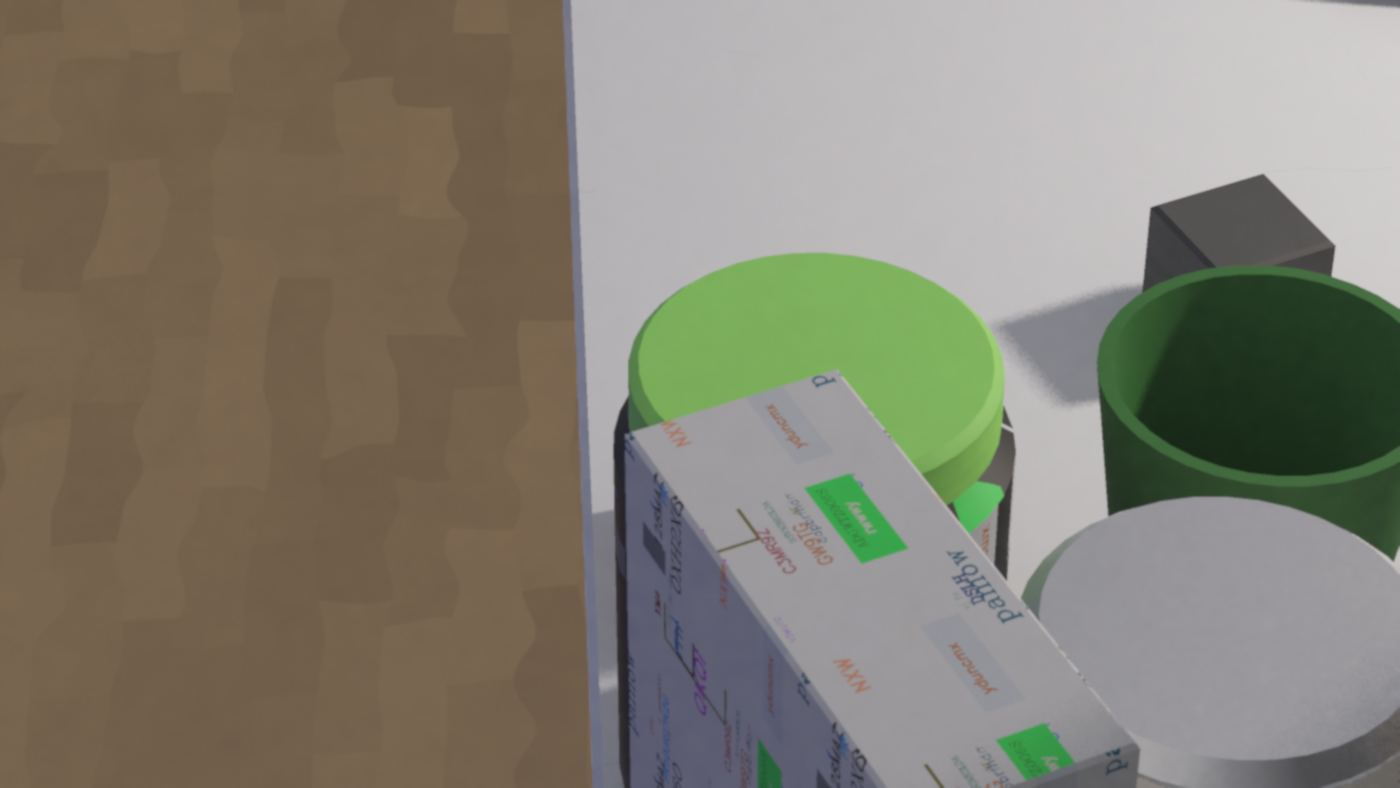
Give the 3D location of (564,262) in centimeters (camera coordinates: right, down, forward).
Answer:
(-7.6, -7.3, 208.6)

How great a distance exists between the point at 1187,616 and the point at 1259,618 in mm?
12

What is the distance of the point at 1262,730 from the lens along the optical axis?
0.621 m

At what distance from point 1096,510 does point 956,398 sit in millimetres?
149

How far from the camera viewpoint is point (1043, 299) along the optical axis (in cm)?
88.9

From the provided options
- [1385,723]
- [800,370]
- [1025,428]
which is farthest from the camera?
[1025,428]

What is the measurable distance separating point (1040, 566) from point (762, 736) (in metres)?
0.104

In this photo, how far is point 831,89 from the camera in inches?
37.62

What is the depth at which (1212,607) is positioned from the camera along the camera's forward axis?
0.644m

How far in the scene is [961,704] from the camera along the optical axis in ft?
1.775

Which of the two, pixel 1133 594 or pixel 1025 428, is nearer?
pixel 1133 594

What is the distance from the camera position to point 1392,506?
727 millimetres

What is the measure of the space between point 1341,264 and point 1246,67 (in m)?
0.084

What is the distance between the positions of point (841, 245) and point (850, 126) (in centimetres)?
5.0

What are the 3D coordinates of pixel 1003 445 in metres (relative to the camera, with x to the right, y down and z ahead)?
(0.057, 0.010, 0.706)

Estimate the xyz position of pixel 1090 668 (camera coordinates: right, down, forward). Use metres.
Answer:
(0.066, 0.046, 0.633)

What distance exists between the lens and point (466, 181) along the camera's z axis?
214.4 cm

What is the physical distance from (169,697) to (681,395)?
45.92 inches

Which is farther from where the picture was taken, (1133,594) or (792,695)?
(1133,594)

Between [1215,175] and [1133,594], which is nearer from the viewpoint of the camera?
[1133,594]

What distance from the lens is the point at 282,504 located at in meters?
1.928

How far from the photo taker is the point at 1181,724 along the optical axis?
62.2 centimetres

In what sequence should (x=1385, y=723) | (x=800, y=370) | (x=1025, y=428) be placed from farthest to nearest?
(x=1025, y=428) → (x=800, y=370) → (x=1385, y=723)
